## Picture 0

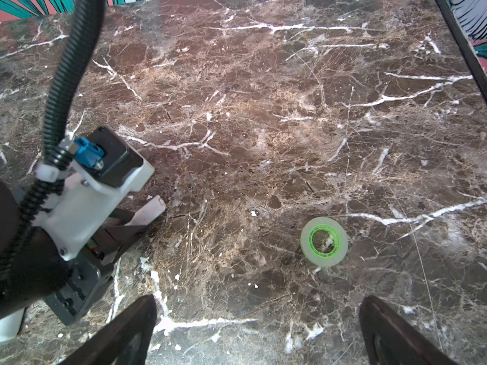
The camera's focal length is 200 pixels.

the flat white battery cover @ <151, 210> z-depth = 27 cm
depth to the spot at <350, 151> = 27 cm
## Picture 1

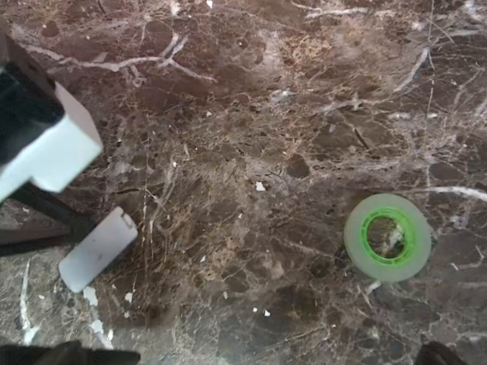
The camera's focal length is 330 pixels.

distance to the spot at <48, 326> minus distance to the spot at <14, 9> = -7 cm
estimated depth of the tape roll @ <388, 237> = 21 cm
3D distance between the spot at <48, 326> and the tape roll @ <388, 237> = 24 cm
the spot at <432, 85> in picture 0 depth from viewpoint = 28 cm
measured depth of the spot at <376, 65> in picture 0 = 31 cm
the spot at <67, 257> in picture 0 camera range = 17 cm
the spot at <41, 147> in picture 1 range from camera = 12 cm
